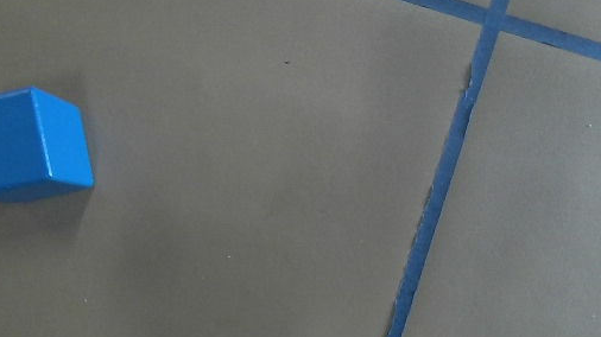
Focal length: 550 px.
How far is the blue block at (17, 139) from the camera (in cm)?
30.3
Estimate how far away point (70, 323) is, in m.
0.33
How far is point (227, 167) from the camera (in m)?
0.33
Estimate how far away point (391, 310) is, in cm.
32.5
